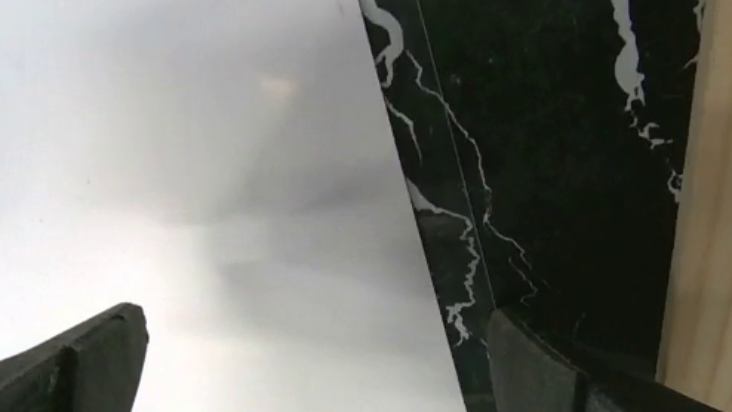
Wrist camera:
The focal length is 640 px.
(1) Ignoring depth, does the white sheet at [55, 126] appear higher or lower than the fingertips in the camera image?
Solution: higher
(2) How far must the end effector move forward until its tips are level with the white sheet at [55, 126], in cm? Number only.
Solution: 4.9
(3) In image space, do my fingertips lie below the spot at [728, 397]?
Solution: no
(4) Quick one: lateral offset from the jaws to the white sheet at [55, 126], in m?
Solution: 0.067 to the left
